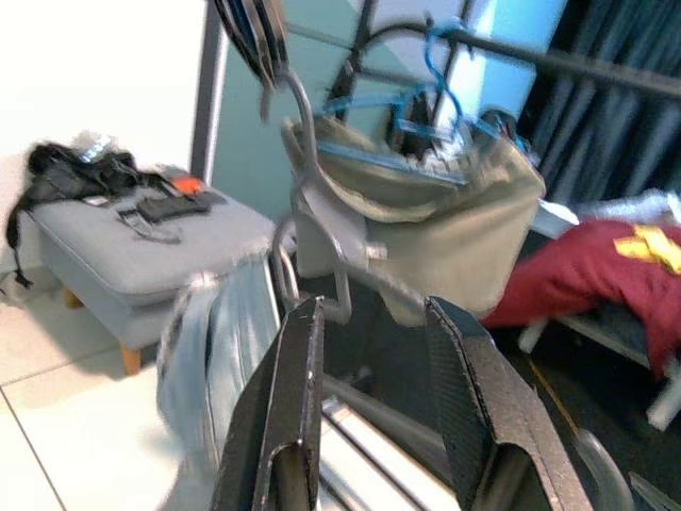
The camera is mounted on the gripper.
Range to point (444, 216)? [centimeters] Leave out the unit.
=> 52.8
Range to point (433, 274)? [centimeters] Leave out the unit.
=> 53.5
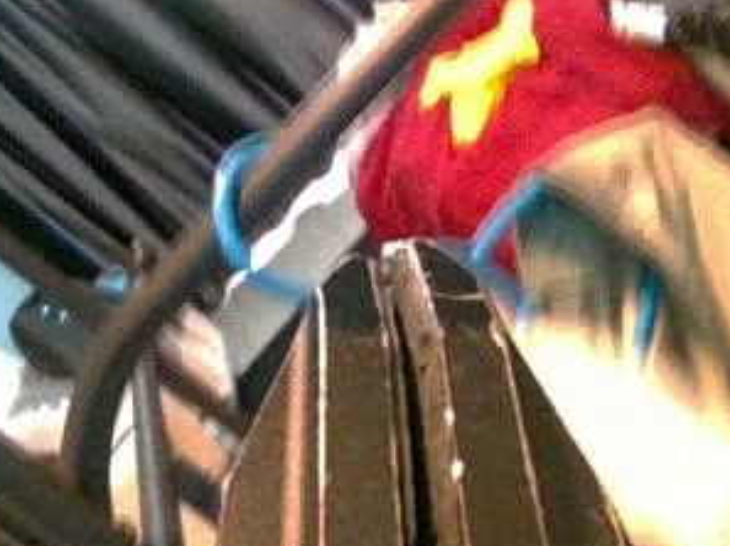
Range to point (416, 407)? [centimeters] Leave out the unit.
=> 8.4
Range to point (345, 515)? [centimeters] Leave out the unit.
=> 7.5
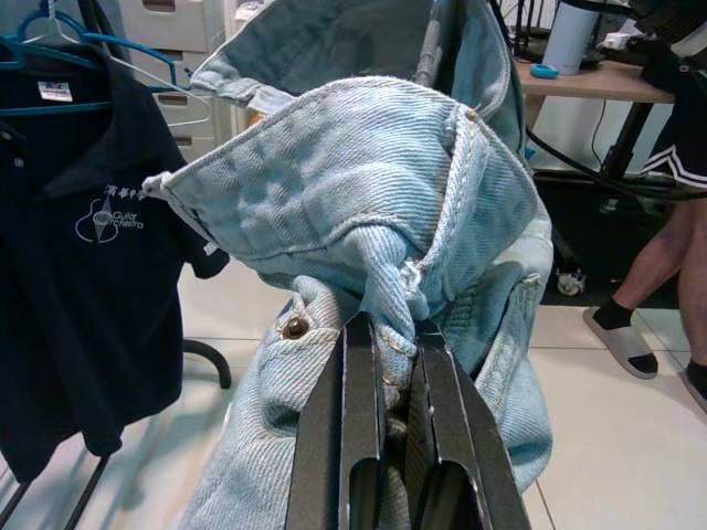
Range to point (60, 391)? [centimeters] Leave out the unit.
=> 67.4
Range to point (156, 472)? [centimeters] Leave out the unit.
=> 90.6
